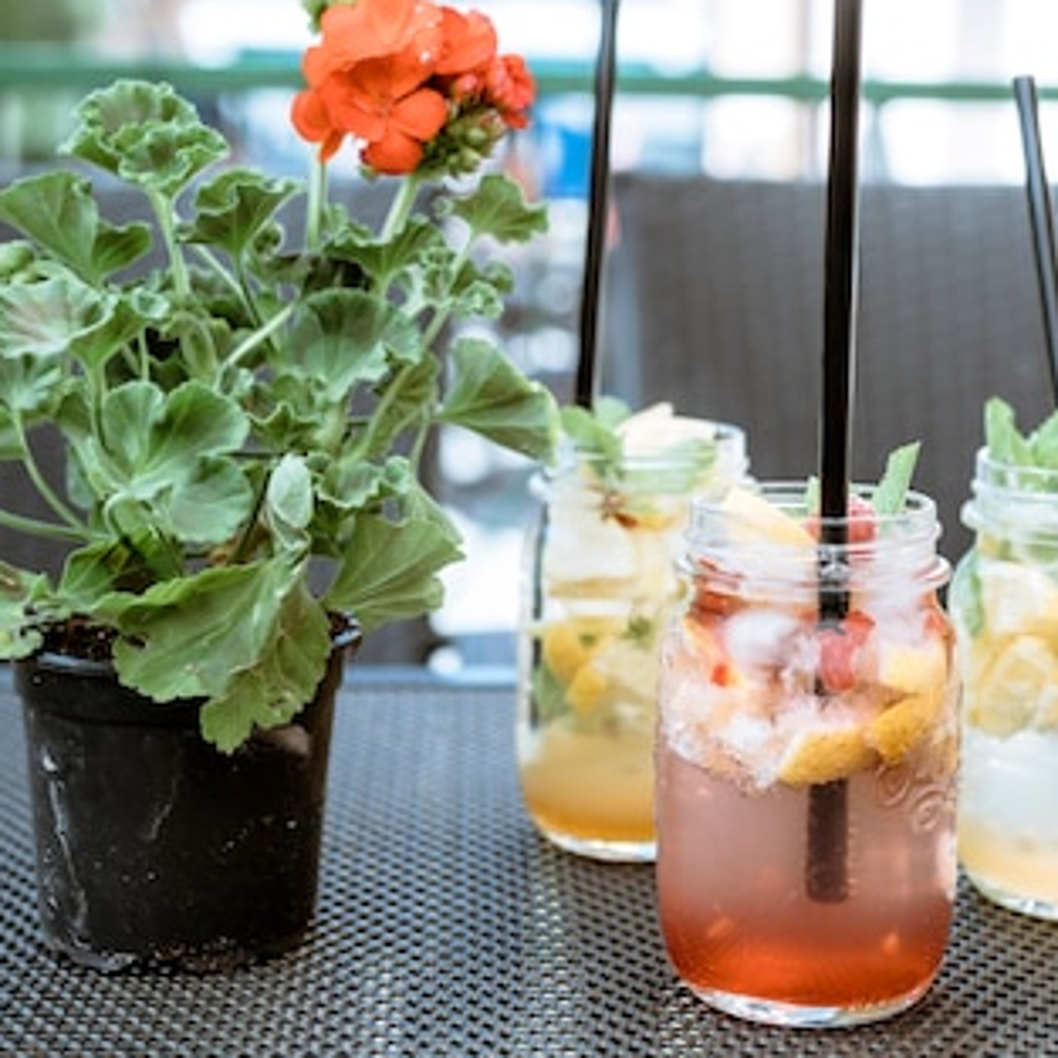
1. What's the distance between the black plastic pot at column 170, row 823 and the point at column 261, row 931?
Approx. 1.5 in
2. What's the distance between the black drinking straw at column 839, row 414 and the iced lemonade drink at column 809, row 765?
Approx. 3.5 in
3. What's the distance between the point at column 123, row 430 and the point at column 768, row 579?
Approx. 6.7 in
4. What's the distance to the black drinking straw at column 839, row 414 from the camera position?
Approx. 31.1 in
